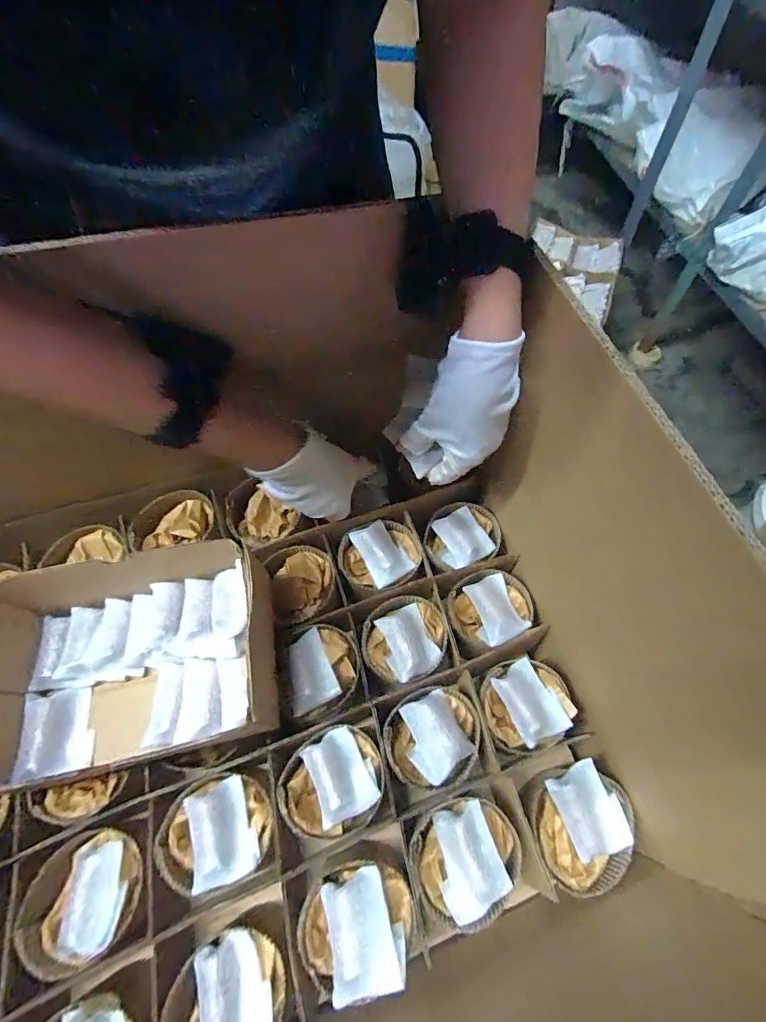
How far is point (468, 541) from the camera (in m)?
0.493
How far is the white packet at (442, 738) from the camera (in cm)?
40.1
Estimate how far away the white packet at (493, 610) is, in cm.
46.2
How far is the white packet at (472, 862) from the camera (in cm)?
35.7
